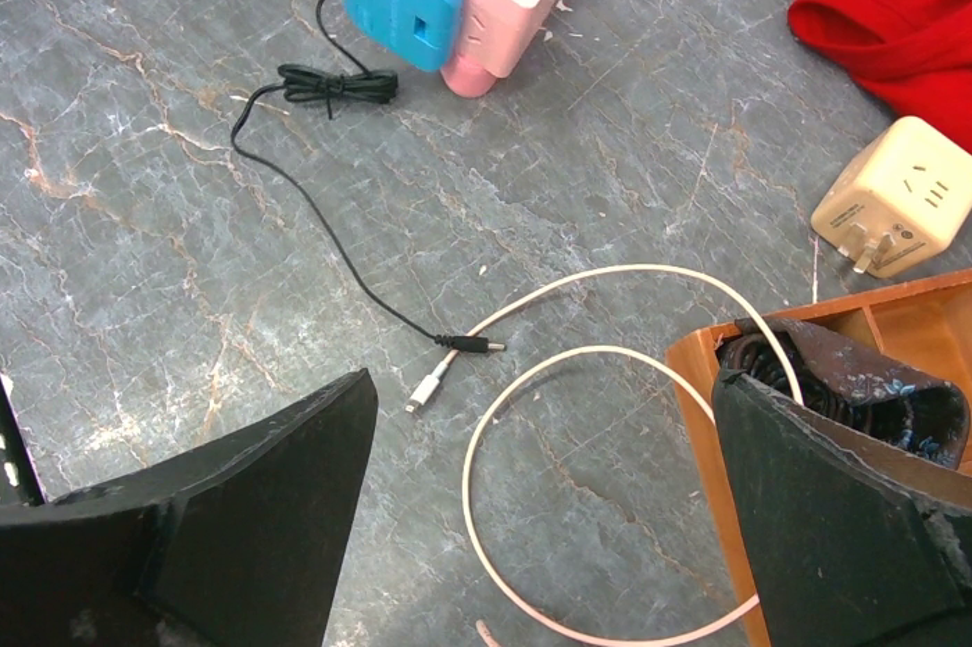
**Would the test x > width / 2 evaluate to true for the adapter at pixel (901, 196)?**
yes

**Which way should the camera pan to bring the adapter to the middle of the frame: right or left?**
right

